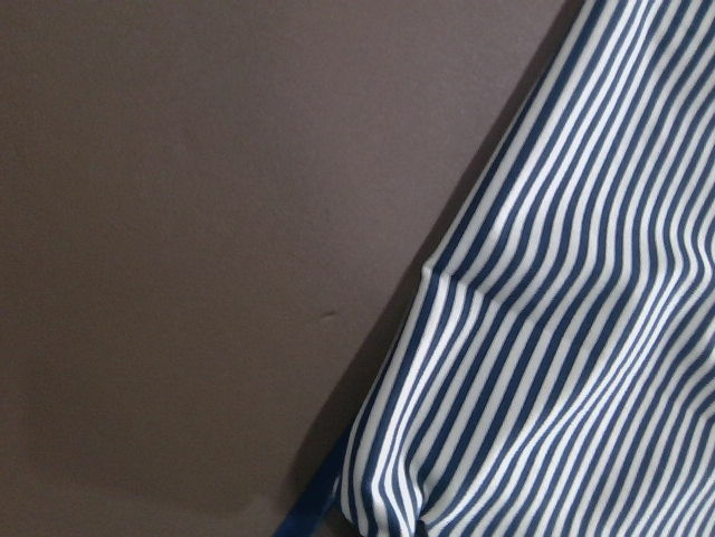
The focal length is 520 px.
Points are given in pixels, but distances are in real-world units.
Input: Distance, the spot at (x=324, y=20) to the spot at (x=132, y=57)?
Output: approx. 2.2 inches
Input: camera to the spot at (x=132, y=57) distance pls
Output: approx. 5.6 inches
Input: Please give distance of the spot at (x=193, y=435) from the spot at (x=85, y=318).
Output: approx. 1.8 inches
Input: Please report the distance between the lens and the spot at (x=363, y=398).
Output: approx. 6.5 inches
